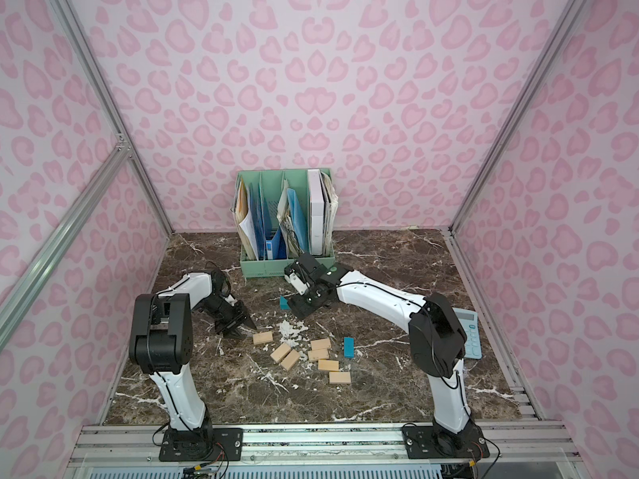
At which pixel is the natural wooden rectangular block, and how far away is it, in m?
(262, 337), 0.928 m
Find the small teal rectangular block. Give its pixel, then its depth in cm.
(349, 342), 92.2 cm
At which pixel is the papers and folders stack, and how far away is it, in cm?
(311, 230), 105.4 cm
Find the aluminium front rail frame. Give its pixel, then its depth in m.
(100, 445), 0.762 m
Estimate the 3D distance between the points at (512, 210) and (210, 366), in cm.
105.8
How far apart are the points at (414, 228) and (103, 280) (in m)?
1.147
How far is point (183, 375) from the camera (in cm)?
55.0
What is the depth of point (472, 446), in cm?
73.8
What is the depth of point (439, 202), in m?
1.177
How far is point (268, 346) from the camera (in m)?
0.920
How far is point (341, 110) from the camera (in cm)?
91.7
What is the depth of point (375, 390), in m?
0.835
